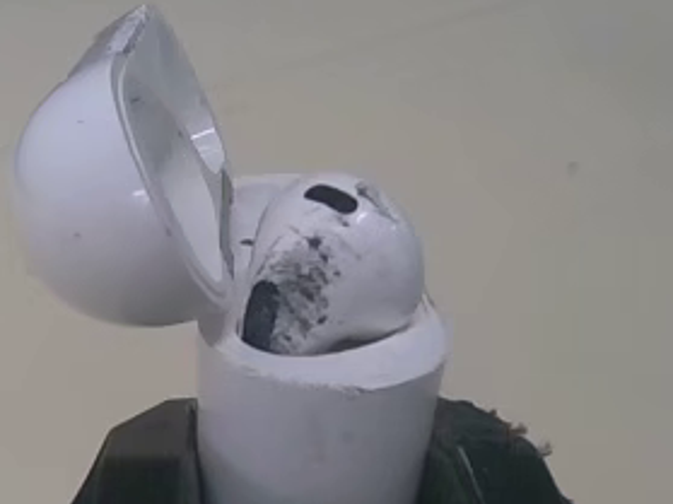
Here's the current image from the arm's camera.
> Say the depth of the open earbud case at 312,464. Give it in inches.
Around 2.8 inches
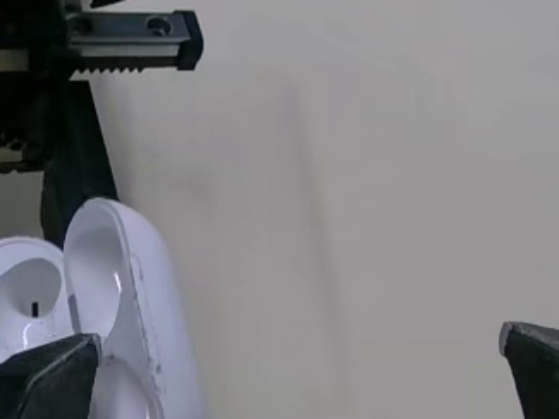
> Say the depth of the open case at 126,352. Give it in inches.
Around 4.2 inches
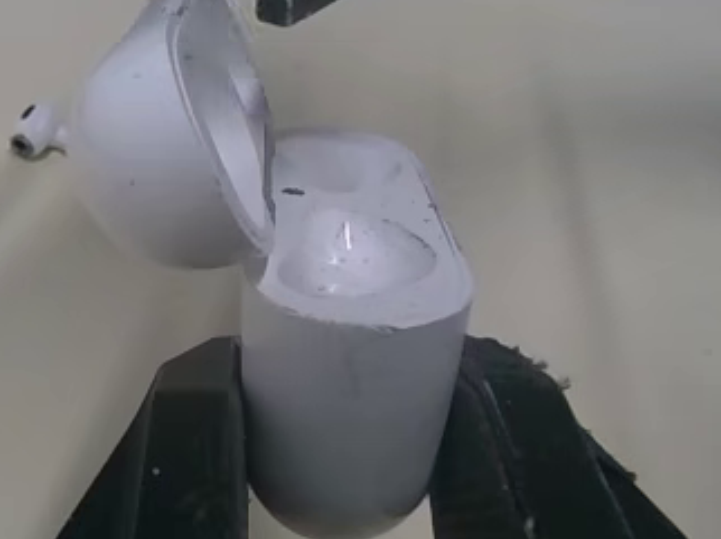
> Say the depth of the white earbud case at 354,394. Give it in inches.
Around 2.9 inches
